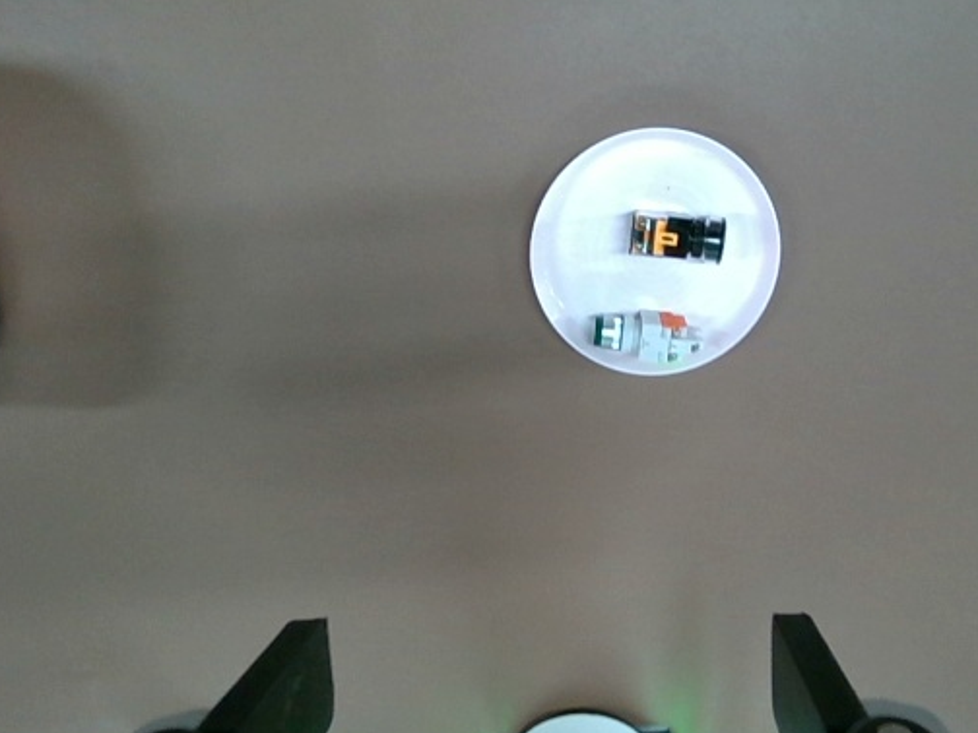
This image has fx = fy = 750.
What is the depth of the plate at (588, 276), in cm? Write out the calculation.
Real span: about 18.5 cm
Edge pixels: (530, 252), (779, 252)
Span in the image = 779 - 530 = 249 px
Distance from the camera = focal length * real span / span in the image = 750 * 18.5 / 249 = 55.7 cm
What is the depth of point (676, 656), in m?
0.697
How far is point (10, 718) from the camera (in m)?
0.708
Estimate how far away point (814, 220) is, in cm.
56.4
